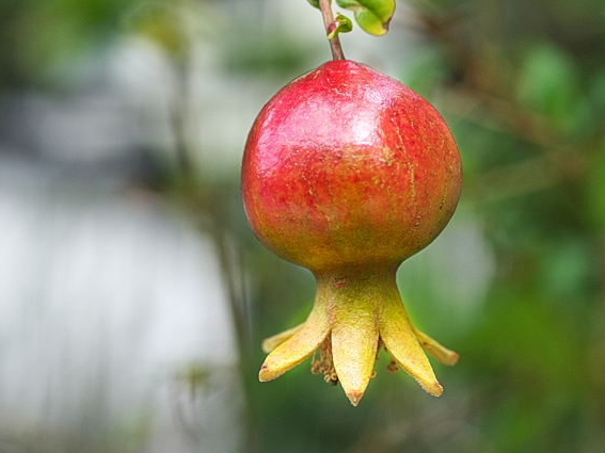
[request] How far from the camera would you say the pomegranate calyx at (x=357, y=334) is? (in centimetres) Digits only.
[reply] 31.4
[request] Can you measure the pomegranate calyx at (x=357, y=334) to the pomegranate at (x=350, y=213)? (in centimetres) Digits only.
[reply] 3.2
[request] distance camera the pomegranate at (x=350, y=213)
(in centimetres) Digits only.
[reply] 29.4
[request] What's the camera depth reading for the spot at (x=351, y=316)? (in centimetres) Digits only.
[reply] 31.4
[request] 40 cm — is the spot at (x=330, y=288) closer than that to the camera? Write 1 for yes and 0 for no.
[reply] 1
[request] What's the distance from my viewpoint to the spot at (x=352, y=211)? (in centimetres) Digits only.
[reply] 29.4
[request] Please verify whether the lens is less than 14 cm from the spot at (x=339, y=226). Write 1 for yes and 0 for no.
[reply] 0
[request] Measure the spot at (x=330, y=288) to the spot at (x=351, y=316), straight line. (in centimetres) Digits only.
[reply] 0.7
